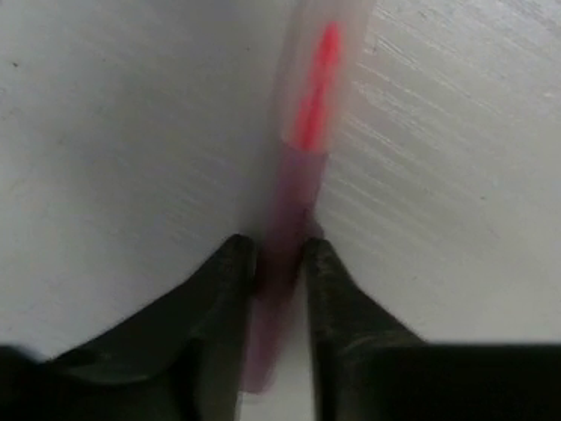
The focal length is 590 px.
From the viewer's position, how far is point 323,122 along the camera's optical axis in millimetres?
134

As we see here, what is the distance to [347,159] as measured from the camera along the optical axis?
138 mm

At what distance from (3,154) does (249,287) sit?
6.7 cm

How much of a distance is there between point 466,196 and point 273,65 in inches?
2.21

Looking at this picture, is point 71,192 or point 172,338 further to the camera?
point 71,192

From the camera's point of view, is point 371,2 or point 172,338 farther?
point 371,2

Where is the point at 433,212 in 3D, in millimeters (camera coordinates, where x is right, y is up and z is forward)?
(38, 0, 144)

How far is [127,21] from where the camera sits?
125 mm

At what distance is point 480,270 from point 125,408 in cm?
12.3

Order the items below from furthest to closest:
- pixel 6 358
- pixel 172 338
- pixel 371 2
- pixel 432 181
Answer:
pixel 432 181 → pixel 371 2 → pixel 172 338 → pixel 6 358

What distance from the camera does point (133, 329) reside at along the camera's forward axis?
0.089m

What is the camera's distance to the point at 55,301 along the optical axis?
0.542 ft

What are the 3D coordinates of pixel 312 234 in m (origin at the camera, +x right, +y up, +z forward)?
(0.008, -0.006, 0.148)

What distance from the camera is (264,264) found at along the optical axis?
0.153 meters

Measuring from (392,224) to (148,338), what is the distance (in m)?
0.079

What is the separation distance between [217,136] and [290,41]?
0.092 feet

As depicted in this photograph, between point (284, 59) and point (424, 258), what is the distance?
6.3 centimetres

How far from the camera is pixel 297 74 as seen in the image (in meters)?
0.128

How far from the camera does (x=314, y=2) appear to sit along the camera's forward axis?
120 millimetres

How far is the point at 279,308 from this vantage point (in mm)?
158

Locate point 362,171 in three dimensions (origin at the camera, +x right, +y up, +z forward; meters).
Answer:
(0.020, 0.009, 0.140)

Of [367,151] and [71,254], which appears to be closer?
[367,151]

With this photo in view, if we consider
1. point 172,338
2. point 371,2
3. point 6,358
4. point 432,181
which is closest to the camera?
point 6,358
